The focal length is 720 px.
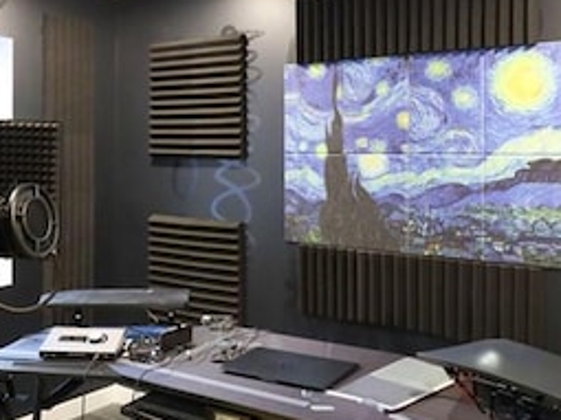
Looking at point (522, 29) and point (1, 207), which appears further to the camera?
point (522, 29)

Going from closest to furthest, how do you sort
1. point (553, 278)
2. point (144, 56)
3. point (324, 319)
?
point (553, 278)
point (324, 319)
point (144, 56)

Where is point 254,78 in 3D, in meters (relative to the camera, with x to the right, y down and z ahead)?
(-0.14, -0.66, 3.64)

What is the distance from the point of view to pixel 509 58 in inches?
113

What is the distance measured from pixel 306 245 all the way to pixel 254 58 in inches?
38.8

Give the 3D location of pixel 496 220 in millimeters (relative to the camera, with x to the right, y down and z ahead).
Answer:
(856, 46, 2919)

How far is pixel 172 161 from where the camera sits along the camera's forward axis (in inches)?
156

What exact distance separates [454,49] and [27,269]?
7.87 feet

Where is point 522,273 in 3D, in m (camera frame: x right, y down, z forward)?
(0.94, 0.25, 2.86)

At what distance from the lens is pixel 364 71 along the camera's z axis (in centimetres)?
325

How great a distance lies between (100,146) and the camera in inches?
163

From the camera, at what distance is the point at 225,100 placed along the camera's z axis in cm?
371

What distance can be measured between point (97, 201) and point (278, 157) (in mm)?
1223

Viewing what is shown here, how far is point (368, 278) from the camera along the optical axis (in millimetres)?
3254

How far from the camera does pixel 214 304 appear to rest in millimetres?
3762

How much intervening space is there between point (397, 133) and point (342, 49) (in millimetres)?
474

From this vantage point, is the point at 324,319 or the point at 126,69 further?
the point at 126,69

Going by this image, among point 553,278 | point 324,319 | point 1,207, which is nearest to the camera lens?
point 1,207

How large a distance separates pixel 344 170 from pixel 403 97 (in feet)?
1.38

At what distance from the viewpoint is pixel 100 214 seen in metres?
4.18

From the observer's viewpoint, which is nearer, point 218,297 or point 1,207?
point 1,207

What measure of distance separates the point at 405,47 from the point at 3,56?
6.70ft

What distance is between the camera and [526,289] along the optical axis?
285 cm
